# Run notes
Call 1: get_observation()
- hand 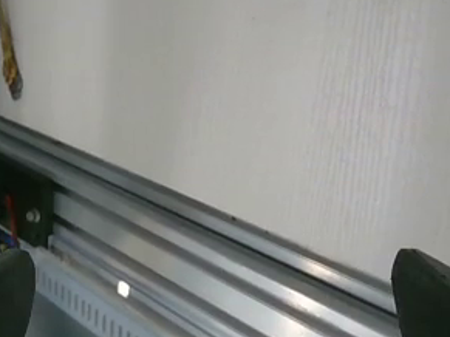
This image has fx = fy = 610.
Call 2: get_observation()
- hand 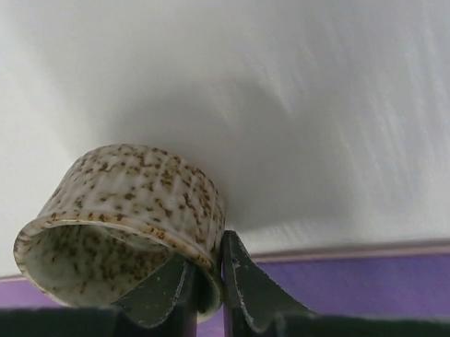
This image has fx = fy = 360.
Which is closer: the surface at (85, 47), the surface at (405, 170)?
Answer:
The surface at (405, 170)
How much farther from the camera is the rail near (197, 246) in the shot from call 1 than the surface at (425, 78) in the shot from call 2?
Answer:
33.0 cm
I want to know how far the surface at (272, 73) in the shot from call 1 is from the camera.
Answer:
35.0 cm
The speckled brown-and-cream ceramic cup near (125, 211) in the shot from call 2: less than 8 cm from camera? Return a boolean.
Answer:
False
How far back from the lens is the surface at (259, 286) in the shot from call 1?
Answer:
39.4 cm
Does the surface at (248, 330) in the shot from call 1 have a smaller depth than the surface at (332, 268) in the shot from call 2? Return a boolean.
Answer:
False
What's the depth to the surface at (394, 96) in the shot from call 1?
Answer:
30.0 cm
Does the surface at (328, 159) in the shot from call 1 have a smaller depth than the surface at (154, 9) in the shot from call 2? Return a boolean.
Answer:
False
